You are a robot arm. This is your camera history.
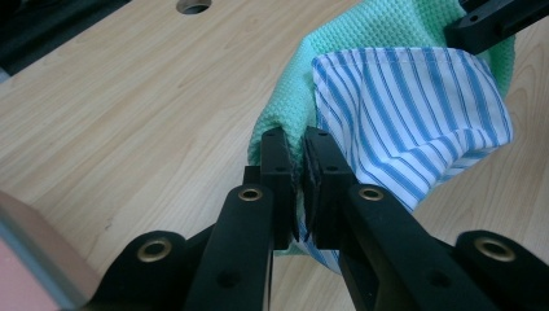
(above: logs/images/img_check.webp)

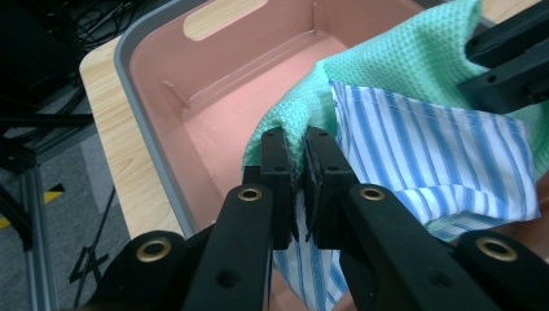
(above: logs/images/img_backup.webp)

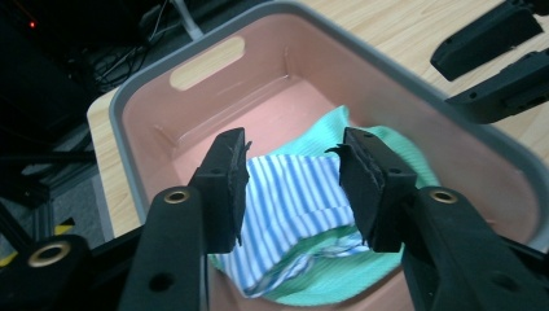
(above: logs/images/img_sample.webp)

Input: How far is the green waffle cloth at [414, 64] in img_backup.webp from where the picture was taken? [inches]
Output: Roughly 4.7 in from the viewpoint.
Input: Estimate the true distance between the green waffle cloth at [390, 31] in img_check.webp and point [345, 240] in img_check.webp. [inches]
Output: Around 3.9 in.
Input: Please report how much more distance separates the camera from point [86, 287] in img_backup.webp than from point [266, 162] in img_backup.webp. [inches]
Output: It's 31.6 in deeper.
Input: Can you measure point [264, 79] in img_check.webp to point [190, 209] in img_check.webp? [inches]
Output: My estimate is 6.3 in.
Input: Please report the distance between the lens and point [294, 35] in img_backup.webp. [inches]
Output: 11.3 in from the camera.
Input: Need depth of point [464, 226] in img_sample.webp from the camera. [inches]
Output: Looks like 2.4 in.
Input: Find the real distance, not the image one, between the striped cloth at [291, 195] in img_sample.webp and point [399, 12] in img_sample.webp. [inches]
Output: roughly 11.5 in
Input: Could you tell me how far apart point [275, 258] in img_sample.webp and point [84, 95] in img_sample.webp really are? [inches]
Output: About 58.3 in.
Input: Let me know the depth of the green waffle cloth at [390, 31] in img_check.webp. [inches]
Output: That's 5.0 in.
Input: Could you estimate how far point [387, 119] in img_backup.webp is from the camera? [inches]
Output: It's roughly 5.0 in from the lens.
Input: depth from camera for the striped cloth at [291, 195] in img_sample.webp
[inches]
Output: I'd say 8.6 in.
